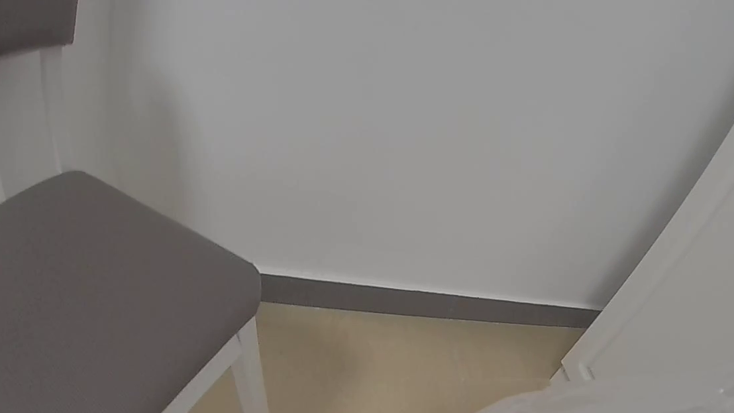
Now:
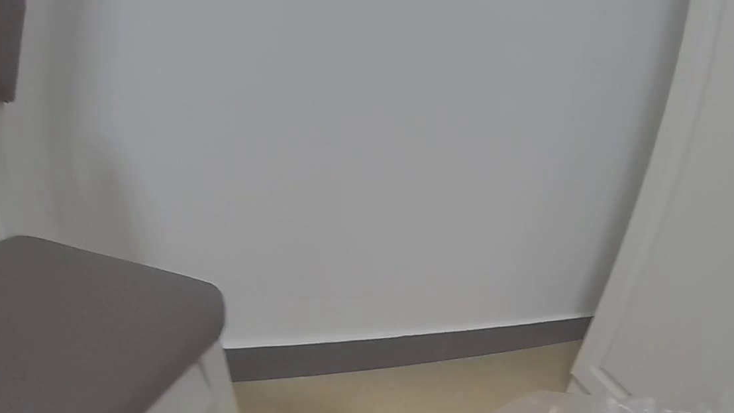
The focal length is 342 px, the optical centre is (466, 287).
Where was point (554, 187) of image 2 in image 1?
[592, 184]
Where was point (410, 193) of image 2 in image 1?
[449, 165]
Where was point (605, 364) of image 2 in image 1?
[594, 364]
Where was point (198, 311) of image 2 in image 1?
[238, 290]
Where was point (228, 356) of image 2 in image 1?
[255, 279]
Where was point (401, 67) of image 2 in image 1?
[462, 42]
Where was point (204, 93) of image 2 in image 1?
[262, 40]
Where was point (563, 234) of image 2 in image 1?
[590, 229]
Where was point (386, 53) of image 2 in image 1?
[450, 25]
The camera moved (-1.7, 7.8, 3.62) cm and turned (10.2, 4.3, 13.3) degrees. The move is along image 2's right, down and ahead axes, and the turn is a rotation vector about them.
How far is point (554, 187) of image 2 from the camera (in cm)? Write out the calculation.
Match in image 1: (592, 184)
Lens distortion: too large to triangulate
Estimated depth ≈ 77.6 cm
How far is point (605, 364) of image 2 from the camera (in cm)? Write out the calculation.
Match in image 1: (594, 364)
Lens distortion: too large to triangulate
Estimated depth ≈ 70.4 cm
